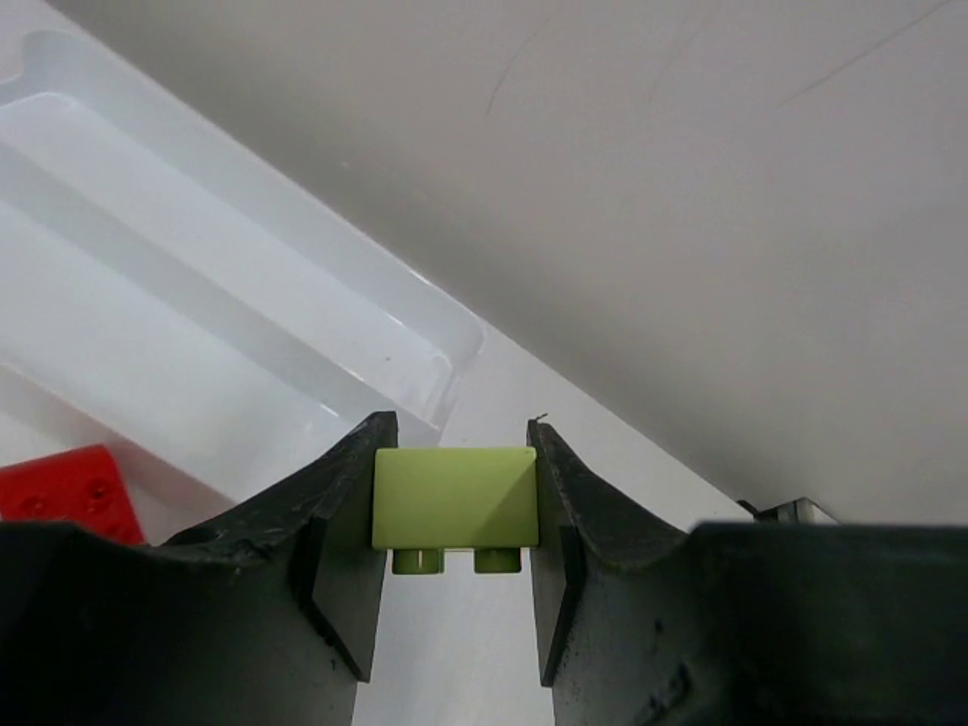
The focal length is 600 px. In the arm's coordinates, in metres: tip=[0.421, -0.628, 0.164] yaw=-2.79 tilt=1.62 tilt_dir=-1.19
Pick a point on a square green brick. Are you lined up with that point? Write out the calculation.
Square green brick: at (439, 498)
Going straight down, the gripper lands at: (295, 604)
Error right in the image ≈ -0.012 m (measured in the arm's xy plane; from this camera angle, the point appears right of the landing spot)
Error up in the image ≈ -0.030 m (measured in the arm's xy plane; from this camera angle, the point appears above the landing spot)
Image right, in the arm's axes = (cos(yaw), sin(yaw)) = (cos(-2.79), sin(-2.79)) = (-0.939, -0.344)
Image up, in the arm's axes = (-sin(yaw), cos(yaw)) = (0.344, -0.939)
Move = error right × image right + error up × image up = -0.012 × (-0.939, -0.344) + (-0.030) × (0.344, -0.939) = (0.001, 0.032) m
Target = tip + move = (0.421, -0.628) + (0.001, 0.032) = (0.422, -0.596) m
Length of the move = √(0.001² + 0.032²) = 0.032 m
Lined up (within 0.02 m)? 0.032 ≥ 0.02, so no
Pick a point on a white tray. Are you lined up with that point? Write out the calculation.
White tray: at (200, 321)
Going straight down, the gripper lands at: (295, 604)
Error right in the image ≈ -0.075 m
Error up in the image ≈ 0.113 m
Image right, in the arm's axes = (cos(yaw), sin(yaw)) = (cos(-2.79), sin(-2.79)) = (-0.939, -0.344)
Image up, in the arm's axes = (-sin(yaw), cos(yaw)) = (0.344, -0.939)
Move = error right × image right + error up × image up = -0.075 × (-0.939, -0.344) + 0.113 × (0.344, -0.939) = (0.109, -0.080) m
Target = tip + move = (0.421, -0.628) + (0.109, -0.080) = (0.530, -0.708) m
Length of the move = √(0.109² + (-0.080)²) = 0.135 m
Lined up (within 0.02 m)? 0.135 ≥ 0.02, so no
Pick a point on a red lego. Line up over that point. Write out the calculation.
Red lego: at (76, 484)
Going straight down, the gripper lands at: (295, 604)
Error right in the image ≈ -0.083 m
Error up in the image ≈ 0.005 m
Image right, in the arm's axes = (cos(yaw), sin(yaw)) = (cos(-2.79), sin(-2.79)) = (-0.939, -0.344)
Image up, in the arm's axes = (-sin(yaw), cos(yaw)) = (0.344, -0.939)
Move = error right × image right + error up × image up = -0.083 × (-0.939, -0.344) + 0.005 × (0.344, -0.939) = (0.080, 0.024) m
Target = tip + move = (0.421, -0.628) + (0.080, 0.024) = (0.501, -0.604) m
Length of the move = √(0.080² + 0.024²) = 0.084 m
Lined up to begin with (within 0.02 m)? 0.084 ≥ 0.02, so no
